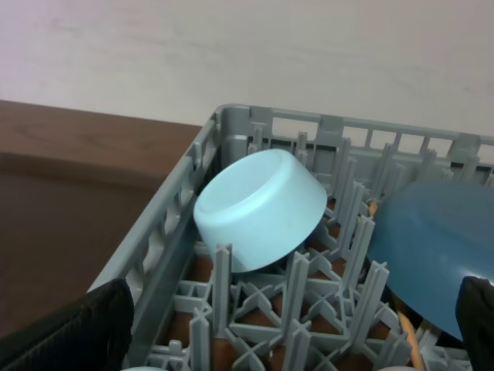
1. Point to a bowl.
(260, 210)
